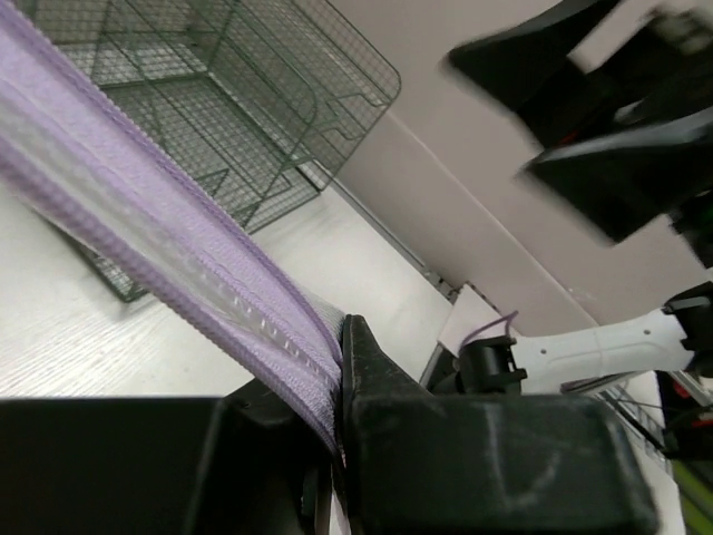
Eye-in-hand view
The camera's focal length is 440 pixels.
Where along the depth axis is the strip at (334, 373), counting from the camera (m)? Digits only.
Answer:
0.092
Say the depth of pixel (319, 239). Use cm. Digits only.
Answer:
70.4
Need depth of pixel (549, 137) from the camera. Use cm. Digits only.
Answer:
26.9
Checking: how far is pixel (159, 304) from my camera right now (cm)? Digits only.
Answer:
48.7
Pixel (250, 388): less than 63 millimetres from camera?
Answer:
no
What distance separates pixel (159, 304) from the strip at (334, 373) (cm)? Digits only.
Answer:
45.2
